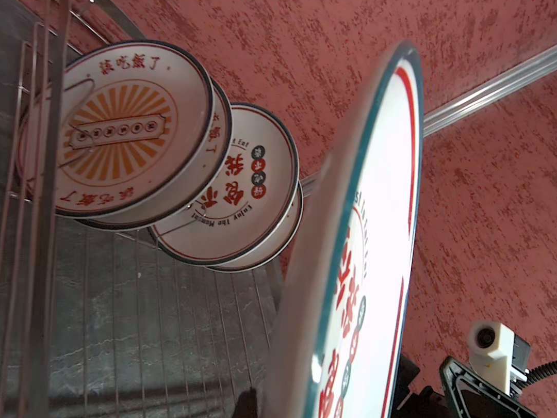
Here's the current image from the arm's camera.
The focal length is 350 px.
**pixel (285, 199) or pixel (118, 404) nearer to camera**
pixel (118, 404)

**So how far away from us is pixel (455, 159) in this picture?**
31.7 in

**Find the distance between pixel (17, 35) and the camera.**
14.5 in

**Estimate depth: pixel (267, 44).**
21.8 in

**Tell me by how much pixel (498, 6) is farther from the camera than pixel (32, 36).**
9.1 in

**Measure pixel (118, 404) to pixel (17, 35), straight line.**
14.7 in

